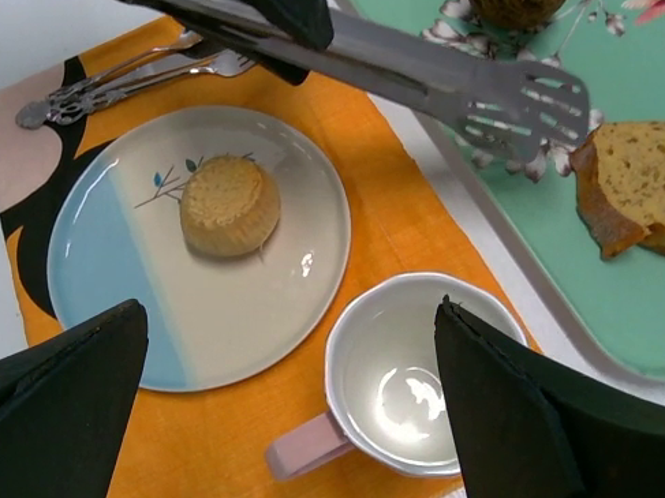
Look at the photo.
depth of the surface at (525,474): 0.090 m.
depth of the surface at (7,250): 0.380 m.
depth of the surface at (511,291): 0.342 m.
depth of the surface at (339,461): 0.303 m.
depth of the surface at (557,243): 0.350 m.
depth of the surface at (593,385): 0.091 m.
